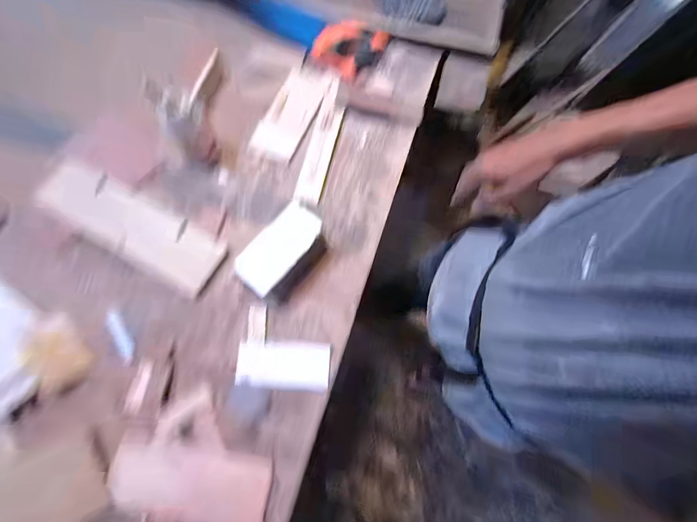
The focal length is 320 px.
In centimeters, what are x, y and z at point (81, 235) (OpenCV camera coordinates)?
(-55.5, -5.2, 66.6)

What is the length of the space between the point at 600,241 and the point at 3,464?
2.717ft

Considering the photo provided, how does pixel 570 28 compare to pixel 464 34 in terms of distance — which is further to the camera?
pixel 570 28

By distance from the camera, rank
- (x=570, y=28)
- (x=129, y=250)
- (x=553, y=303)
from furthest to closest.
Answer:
(x=570, y=28), (x=129, y=250), (x=553, y=303)

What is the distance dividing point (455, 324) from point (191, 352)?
49.9 cm

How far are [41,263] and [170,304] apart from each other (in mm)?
252

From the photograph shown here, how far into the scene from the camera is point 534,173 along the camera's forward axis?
389 mm

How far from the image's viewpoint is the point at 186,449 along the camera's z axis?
1.719ft

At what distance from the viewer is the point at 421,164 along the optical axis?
2.427 ft

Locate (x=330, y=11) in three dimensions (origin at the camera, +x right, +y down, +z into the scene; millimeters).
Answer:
(-45, -616, 793)

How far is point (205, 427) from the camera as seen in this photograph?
55.7 centimetres

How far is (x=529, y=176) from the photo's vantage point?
39.3 centimetres

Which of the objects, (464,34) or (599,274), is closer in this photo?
(599,274)

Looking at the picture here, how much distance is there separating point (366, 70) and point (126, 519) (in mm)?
973

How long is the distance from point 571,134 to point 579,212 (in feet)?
0.34

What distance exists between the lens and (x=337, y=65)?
0.75m

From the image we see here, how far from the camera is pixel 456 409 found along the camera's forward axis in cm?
47.4

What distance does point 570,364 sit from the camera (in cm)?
24.8

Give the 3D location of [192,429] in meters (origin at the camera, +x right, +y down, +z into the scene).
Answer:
(-0.266, 0.288, 0.547)

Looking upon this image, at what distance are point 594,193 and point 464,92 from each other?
659 mm

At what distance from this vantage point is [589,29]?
1120 mm

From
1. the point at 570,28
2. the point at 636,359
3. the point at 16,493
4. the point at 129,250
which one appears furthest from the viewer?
the point at 570,28

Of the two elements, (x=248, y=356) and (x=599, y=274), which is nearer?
(x=599, y=274)
